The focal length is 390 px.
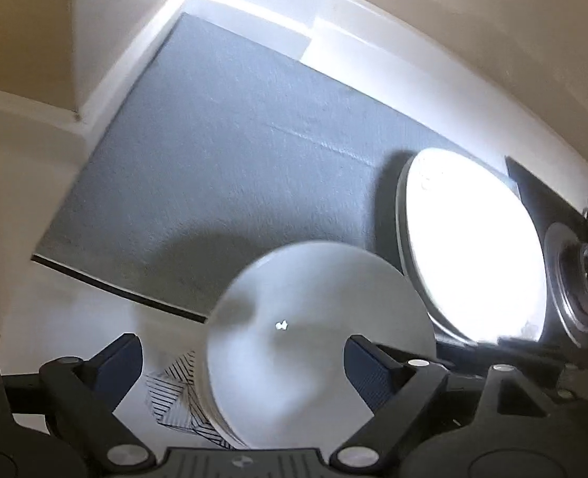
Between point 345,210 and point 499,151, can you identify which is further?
point 499,151

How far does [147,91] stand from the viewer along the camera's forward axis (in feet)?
1.047

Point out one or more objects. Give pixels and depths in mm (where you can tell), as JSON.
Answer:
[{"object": "white flowered plate", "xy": [473, 252], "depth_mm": 389}, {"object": "white bowl", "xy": [309, 342]}]

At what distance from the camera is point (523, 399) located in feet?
0.257

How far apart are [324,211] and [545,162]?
0.502 meters

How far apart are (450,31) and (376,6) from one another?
0.113m

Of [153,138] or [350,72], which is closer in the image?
[153,138]

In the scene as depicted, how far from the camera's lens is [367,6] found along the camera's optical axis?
1.528 ft

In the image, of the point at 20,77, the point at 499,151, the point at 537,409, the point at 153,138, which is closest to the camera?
the point at 537,409

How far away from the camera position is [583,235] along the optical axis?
55.7 centimetres

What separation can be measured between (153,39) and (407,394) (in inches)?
13.63

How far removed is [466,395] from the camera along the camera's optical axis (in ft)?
0.273

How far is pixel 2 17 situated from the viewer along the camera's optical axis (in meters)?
0.159

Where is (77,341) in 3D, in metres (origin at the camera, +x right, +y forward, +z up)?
(-0.139, 0.219, -0.067)

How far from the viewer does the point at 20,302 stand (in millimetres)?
215

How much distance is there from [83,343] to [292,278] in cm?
15.0

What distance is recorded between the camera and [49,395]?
0.233ft

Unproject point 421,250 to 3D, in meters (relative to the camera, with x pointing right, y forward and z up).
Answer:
(0.116, 0.342, -0.011)
